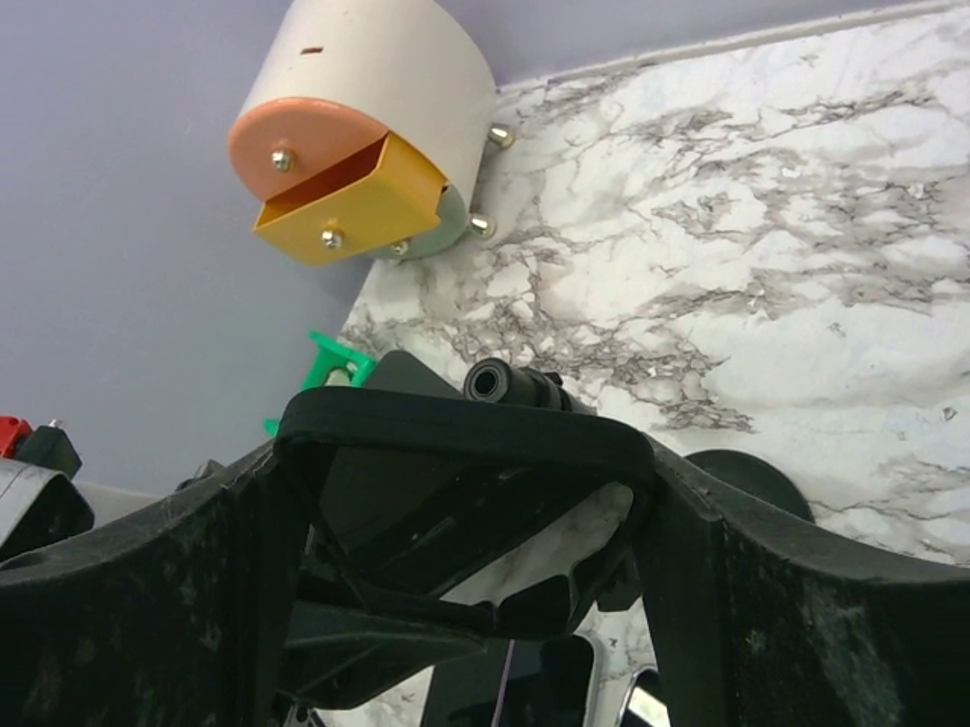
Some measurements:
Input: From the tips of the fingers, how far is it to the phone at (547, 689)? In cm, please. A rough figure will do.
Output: 33 centimetres
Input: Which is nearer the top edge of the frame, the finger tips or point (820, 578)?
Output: the finger tips
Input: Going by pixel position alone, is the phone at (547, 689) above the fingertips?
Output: no
